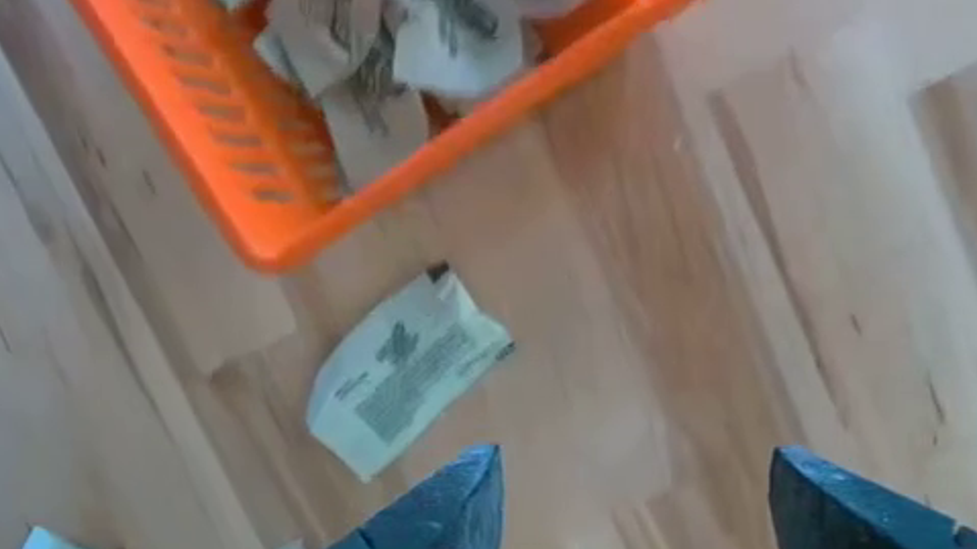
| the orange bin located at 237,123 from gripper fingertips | 0.120 m |
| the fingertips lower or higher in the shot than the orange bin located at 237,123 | lower |
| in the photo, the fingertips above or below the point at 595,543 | above |
